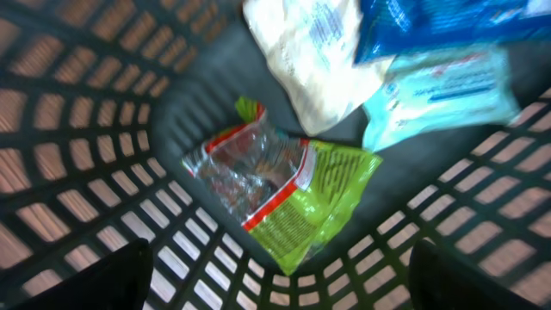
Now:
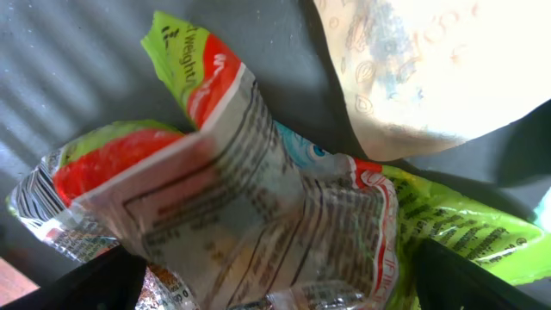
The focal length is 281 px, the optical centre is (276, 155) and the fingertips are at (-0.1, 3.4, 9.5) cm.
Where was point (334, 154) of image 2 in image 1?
[294, 138]
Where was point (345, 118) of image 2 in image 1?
[299, 121]
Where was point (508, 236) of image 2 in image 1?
[354, 157]
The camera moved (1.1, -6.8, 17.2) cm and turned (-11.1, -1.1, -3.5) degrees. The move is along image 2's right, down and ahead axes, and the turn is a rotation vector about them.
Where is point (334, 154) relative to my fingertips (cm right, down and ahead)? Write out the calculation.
Same point in image 1: (294, 138)
Lens distortion: small
Without the rotation = (294, 138) rotated by (11.1, 1.1, 3.5) degrees = (303, 83)
Shift in y = 83 - 154 = -71 px
Pixels from centre = 83 - 155 = -72 px
Depth = (focal length * move down - pixels from centre * move ahead) / shift = (281 * (-6.8) - (-72) * 17.2) / (-71) = (-1910.8 - (-1238.4)) / (-71) = -672.4 / (-71) = 9.5 cm
Right of the camera = (x - centre x) * depth / focal length = (334 - 276) * 9.5 / 281 = 2.0 cm
Down from the camera = (y - centre y) * depth / focal length = (154 - 155) * 9.5 / 281 = 0.0 cm
Offset = (right, down, depth) - fingertips = (2.0, 0.0, 9.5) - (-0.1, 3.4, 9.5) = (2.1, -3.4, 0.0) cm
Between the fingers? no
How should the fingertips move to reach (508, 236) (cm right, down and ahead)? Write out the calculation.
Same point in image 1: (354, 157)
Lens distortion: small
Without the rotation = (354, 157) rotated by (11.1, 1.1, 3.5) degrees = (363, 107)
Shift in x = 363 - 508 = -145 px
Pixels from centre = 363 - 276 = 87 px
Depth = (focal length * move right - pixels from centre * move ahead) / shift = (281 * 1.1 - 87 * 17.2) / (-145) = (309.1 - 1496.4) / (-145) = -1187.3 / (-145) = 8.2 cm
Right of the camera = (x - centre x) * depth / focal length = (508 - 276) * 8.2 / 281 = 6.8 cm
Down from the camera = (y - centre y) * depth / focal length = (236 - 155) * 8.2 / 281 = 2.4 cm
Offset = (right, down, depth) - fingertips = (6.8, 2.4, 8.2) - (-0.1, 3.4, 9.5) = (6.9, -1.0, -1.3) cm
Between the fingers? no
